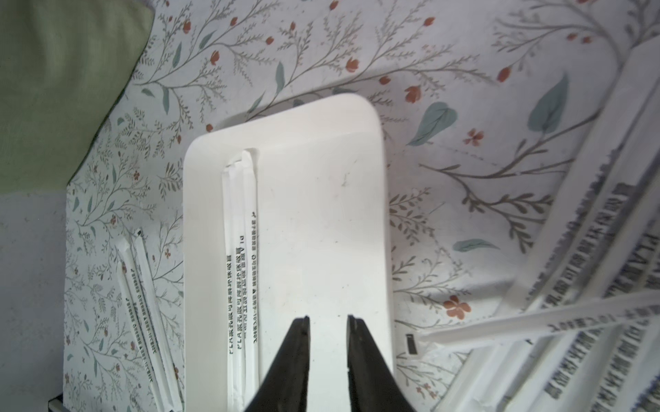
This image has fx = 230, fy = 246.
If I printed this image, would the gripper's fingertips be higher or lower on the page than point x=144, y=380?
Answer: In the image, the gripper's fingertips appear higher than point x=144, y=380.
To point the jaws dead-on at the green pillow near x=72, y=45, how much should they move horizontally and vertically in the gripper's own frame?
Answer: Move 12.1 inches to the left and 4.8 inches up.
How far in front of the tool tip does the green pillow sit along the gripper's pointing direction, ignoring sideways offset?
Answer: Looks like 10.2 inches.
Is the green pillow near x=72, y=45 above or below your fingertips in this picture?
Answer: The green pillow near x=72, y=45 appears above the fingertips in the picture.
